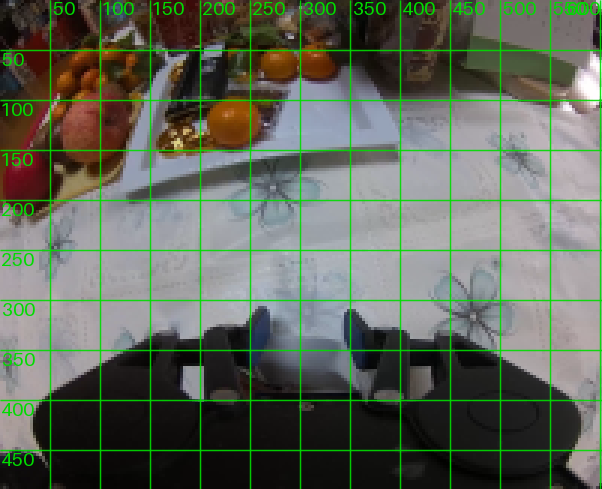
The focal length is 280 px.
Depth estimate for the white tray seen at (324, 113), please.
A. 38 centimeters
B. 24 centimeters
B
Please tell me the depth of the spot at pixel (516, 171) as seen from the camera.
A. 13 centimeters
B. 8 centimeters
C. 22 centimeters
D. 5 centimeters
C
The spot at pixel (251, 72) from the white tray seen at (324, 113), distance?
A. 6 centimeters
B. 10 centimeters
B
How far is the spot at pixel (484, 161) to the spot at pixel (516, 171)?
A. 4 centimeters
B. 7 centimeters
A
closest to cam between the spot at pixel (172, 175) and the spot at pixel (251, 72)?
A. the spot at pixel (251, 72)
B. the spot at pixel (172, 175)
B
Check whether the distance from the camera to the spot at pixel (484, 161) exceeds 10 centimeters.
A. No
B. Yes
B
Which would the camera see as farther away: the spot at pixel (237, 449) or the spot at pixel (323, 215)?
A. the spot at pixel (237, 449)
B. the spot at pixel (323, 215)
B
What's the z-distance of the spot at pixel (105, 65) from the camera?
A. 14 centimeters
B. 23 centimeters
B
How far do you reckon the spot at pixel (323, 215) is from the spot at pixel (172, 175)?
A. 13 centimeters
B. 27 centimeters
A
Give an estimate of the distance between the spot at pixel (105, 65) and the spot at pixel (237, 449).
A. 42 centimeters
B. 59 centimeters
A
